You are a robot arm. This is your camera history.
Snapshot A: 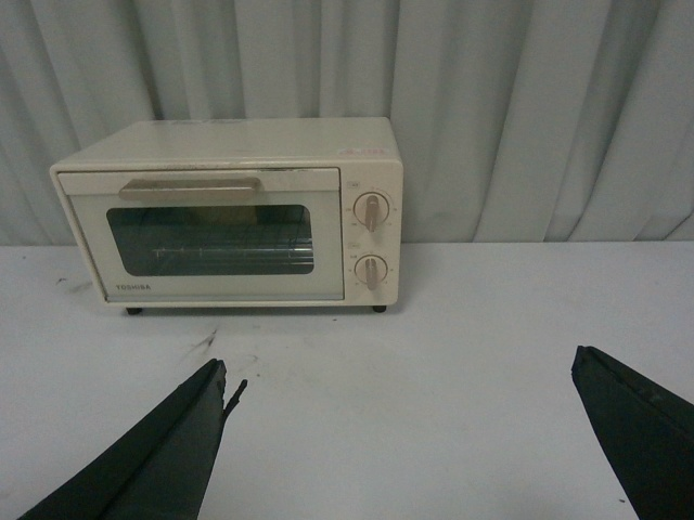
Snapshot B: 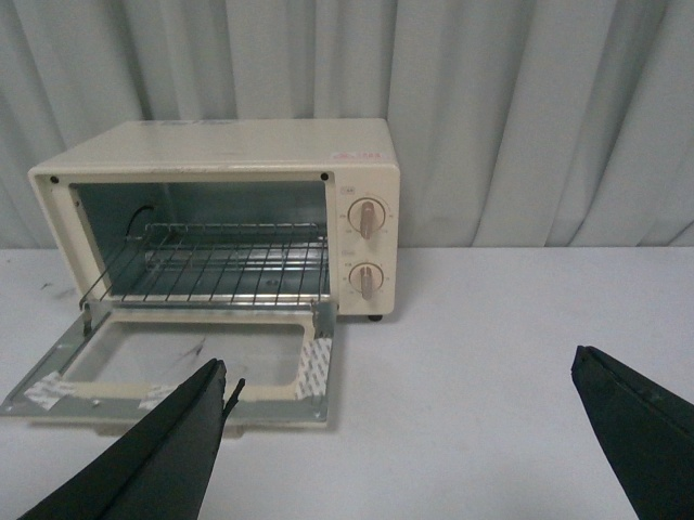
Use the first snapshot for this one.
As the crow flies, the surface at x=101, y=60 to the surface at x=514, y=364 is 59.5 cm.
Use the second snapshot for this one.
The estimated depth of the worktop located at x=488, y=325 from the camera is 54.4 cm.
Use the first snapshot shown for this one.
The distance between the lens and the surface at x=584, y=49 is 51.4 cm.
